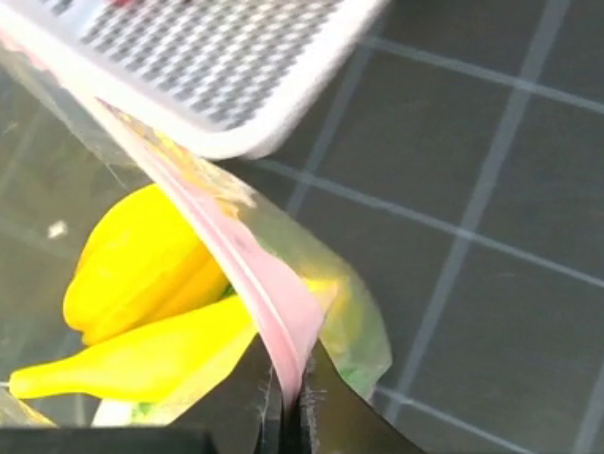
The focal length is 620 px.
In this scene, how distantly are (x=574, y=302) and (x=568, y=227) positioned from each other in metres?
0.047

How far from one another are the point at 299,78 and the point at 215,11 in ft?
0.560

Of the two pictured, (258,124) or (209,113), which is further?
(209,113)

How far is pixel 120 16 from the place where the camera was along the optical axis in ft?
1.538

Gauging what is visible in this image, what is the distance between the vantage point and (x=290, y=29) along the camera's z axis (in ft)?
1.449

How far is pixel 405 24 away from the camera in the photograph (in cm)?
43.4

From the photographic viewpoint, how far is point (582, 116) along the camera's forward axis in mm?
394

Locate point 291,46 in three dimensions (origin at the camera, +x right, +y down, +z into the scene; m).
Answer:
(-0.007, -0.124, 0.437)

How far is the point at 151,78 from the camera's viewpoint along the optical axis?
45.1 centimetres

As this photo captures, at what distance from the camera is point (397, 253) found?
38.7 cm

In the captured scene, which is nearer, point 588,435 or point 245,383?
point 245,383

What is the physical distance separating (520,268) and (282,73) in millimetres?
203

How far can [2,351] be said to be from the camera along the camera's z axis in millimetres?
421

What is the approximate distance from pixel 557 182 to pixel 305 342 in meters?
0.310

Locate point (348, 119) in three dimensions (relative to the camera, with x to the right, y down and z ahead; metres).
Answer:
(0.031, -0.071, 0.420)

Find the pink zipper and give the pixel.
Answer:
(272, 307)

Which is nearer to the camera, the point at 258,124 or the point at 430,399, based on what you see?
the point at 258,124

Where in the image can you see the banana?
(146, 356)

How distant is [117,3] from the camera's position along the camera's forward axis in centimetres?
46.6
